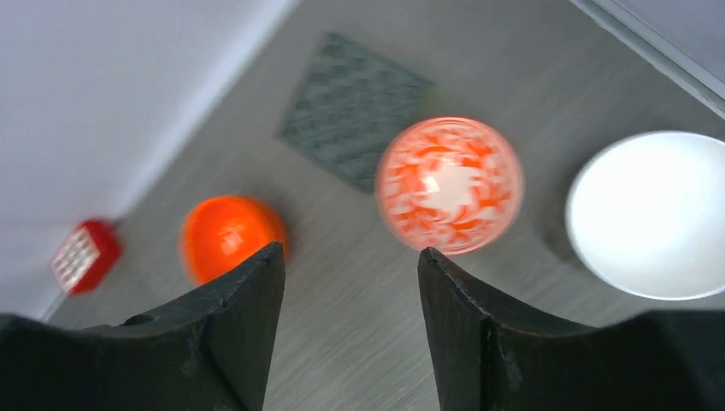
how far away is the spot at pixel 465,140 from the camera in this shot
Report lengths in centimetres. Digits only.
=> 31.9
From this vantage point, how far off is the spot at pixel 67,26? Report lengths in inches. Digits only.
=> 12.8
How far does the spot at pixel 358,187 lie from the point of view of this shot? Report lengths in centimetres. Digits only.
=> 40.9
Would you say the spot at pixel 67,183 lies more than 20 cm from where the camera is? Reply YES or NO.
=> YES
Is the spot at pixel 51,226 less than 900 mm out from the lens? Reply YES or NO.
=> YES
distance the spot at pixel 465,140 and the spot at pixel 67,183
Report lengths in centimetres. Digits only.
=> 47.4
